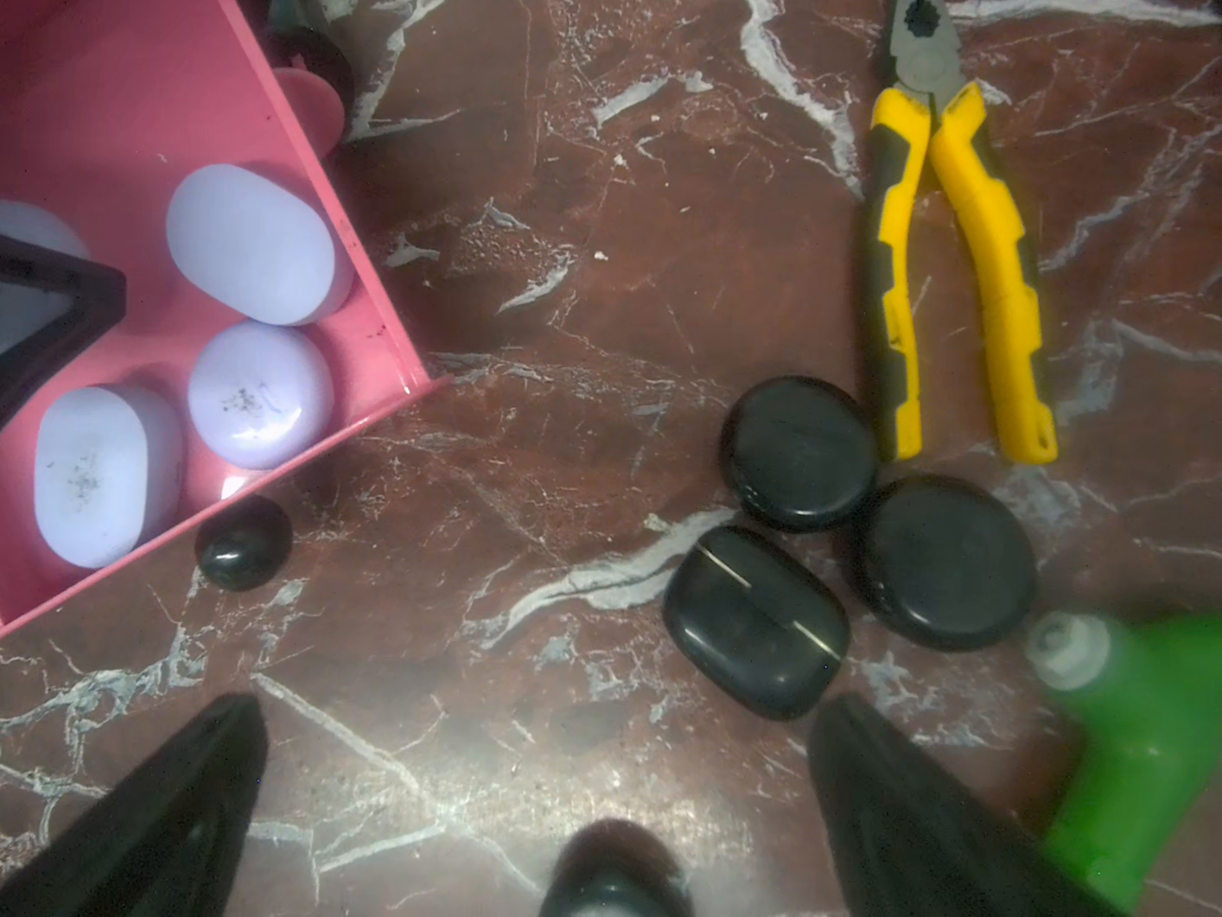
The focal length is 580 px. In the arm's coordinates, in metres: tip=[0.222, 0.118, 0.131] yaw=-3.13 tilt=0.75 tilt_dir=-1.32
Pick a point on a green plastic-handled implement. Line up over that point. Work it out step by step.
Green plastic-handled implement: pixel (1148, 684)
Spot straight below the gripper: (606, 634)
Offset right in the picture ≈ 0.148 m
Offset up in the picture ≈ -0.005 m
Picture right, in the arm's axes = (cos(yaw), sin(yaw)) = (cos(-3.13), sin(-3.13)) = (-1.000, -0.012)
Picture up, in the arm's axes = (-sin(yaw), cos(yaw)) = (0.012, -1.000)
Move = offset right · picture right + offset up · picture up = 0.148 · (-1.000, -0.012) + (-0.005) · (0.012, -1.000) = (-0.148, 0.003) m
Target = tip + move = (0.222, 0.118) + (-0.148, 0.003) = (0.074, 0.121) m
Distance to move = √((-0.148)² + 0.003²) = 0.148 m
Lined up to begin with (within 0.02 m)? 0.148 ≥ 0.02, so no
